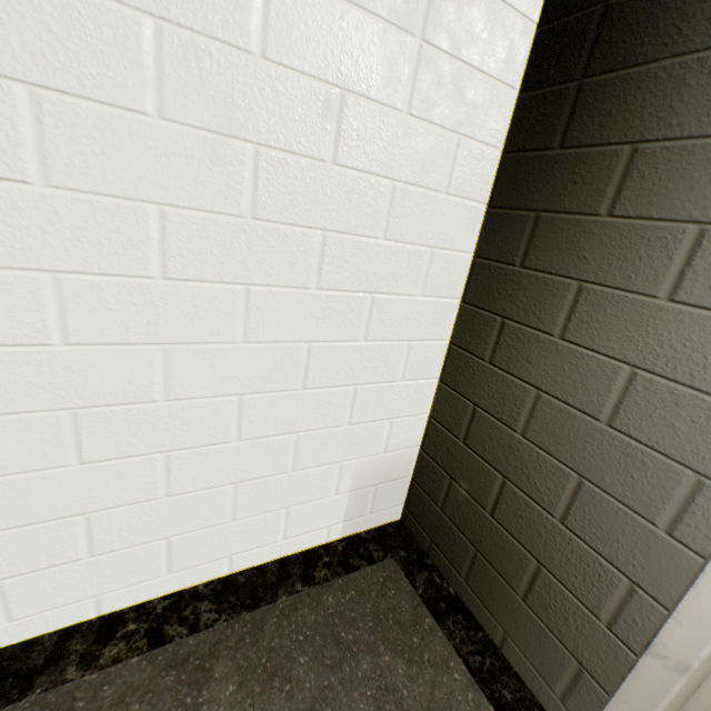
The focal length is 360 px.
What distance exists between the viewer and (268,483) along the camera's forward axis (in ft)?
4.12

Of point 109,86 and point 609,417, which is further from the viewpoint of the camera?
point 609,417

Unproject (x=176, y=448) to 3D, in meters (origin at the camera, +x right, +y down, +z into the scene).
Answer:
(-0.52, 0.27, 1.04)

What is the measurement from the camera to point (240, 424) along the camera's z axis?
111 cm

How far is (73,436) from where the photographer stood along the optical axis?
35.3 inches

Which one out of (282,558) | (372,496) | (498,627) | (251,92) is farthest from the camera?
(372,496)

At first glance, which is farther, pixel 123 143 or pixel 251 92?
pixel 251 92

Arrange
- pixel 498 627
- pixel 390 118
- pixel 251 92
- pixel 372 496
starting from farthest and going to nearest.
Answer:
pixel 372 496
pixel 498 627
pixel 390 118
pixel 251 92

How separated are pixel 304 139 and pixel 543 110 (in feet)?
2.37

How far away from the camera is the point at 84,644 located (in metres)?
1.06

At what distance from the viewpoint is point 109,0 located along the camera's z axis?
2.11 ft

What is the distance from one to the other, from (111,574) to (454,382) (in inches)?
51.6

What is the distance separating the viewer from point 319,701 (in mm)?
1026

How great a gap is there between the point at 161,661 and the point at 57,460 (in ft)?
2.24

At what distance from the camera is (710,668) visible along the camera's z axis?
86 centimetres

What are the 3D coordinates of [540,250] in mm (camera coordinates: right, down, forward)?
(556, -316, 1069)

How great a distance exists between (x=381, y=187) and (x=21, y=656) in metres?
1.68

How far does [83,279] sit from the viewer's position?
0.78 meters

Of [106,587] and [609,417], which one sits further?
[106,587]

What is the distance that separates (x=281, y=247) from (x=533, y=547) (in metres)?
1.19

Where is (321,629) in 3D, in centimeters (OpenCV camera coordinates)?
(-11, 93, 121)

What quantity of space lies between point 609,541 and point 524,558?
0.98 feet

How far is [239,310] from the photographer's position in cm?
97
